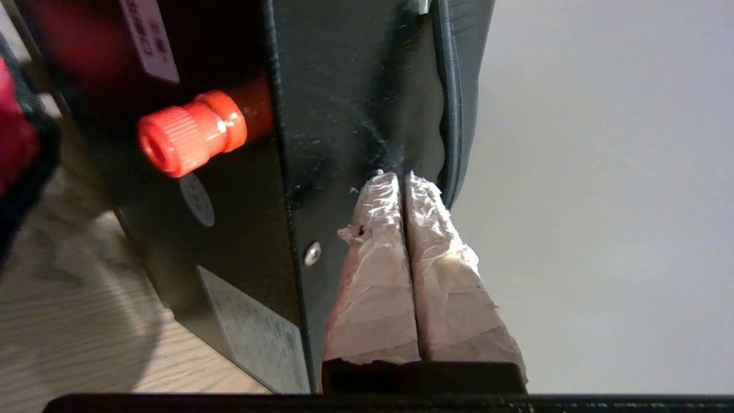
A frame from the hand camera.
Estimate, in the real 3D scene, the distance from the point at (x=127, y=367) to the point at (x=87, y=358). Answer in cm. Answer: 2.6 cm
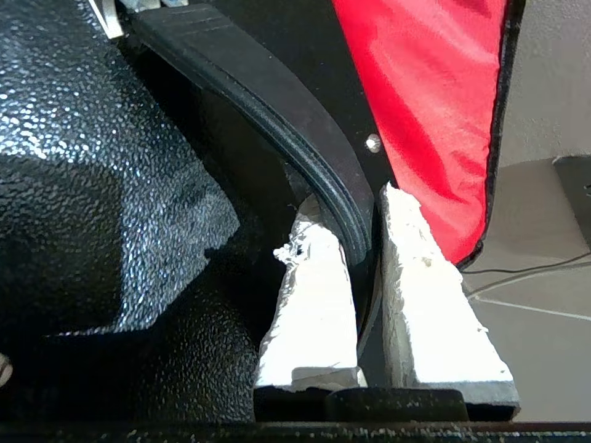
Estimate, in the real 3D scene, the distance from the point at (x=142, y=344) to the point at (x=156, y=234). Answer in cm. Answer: 3.3 cm
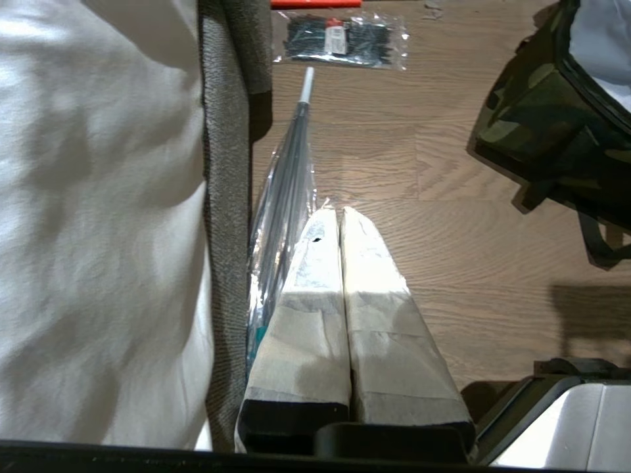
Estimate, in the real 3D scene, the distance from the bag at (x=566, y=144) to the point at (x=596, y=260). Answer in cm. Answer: 17.7 cm
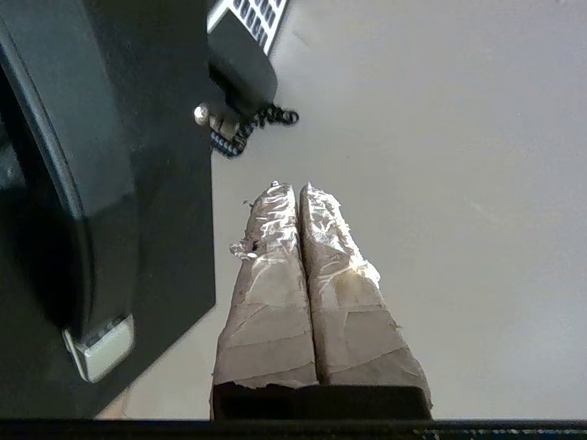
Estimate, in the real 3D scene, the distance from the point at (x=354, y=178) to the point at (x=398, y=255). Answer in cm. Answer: 7.4 cm
